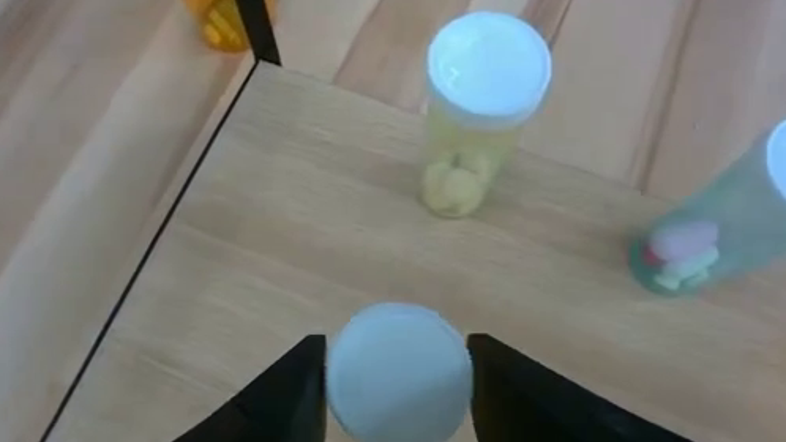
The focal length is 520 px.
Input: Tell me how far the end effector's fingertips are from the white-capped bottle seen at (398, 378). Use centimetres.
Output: Close to 1.8 centimetres.
